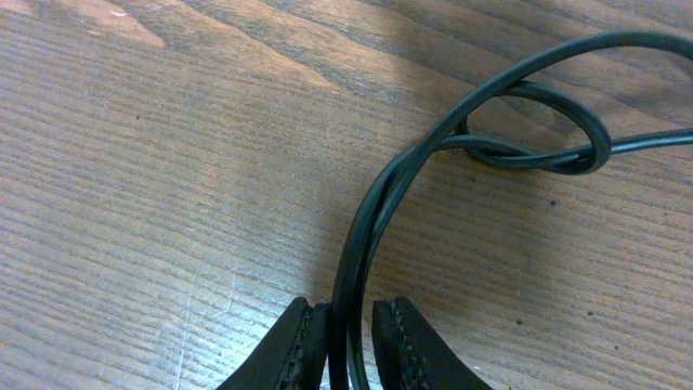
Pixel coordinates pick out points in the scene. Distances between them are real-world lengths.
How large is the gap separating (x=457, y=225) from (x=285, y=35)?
0.098 meters

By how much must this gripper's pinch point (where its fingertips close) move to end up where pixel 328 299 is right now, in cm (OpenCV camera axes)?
(-0.6, 0.3, 2.9)

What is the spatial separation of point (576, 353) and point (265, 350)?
10.8 cm

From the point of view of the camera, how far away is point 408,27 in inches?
5.30

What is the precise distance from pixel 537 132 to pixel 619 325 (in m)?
0.071

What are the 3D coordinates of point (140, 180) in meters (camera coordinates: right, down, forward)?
(-0.080, -0.006, 0.134)

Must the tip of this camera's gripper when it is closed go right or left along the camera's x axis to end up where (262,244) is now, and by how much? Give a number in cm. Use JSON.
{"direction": "left", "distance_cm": 3.1}

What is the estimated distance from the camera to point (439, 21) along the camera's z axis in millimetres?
134

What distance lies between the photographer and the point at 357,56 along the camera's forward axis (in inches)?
5.30

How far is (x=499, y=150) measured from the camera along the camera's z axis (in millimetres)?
122

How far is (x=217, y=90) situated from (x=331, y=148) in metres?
0.051

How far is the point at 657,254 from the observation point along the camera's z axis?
11.9 cm

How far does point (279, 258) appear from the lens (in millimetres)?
127

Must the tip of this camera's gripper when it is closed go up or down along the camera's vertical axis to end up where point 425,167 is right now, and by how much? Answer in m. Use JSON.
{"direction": "up", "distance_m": 0.044}

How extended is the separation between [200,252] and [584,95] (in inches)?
5.98

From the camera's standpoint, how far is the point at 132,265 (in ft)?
0.427

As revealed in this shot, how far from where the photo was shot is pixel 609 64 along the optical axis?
12.8 cm

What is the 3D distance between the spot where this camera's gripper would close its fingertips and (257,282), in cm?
4.5

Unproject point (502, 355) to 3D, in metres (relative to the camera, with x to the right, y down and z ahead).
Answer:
(0.052, 0.054, 0.119)

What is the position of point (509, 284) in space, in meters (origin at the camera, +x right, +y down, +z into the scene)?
(0.055, 0.030, 0.121)

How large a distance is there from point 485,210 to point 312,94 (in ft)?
0.252

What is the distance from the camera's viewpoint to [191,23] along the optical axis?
14.1 cm
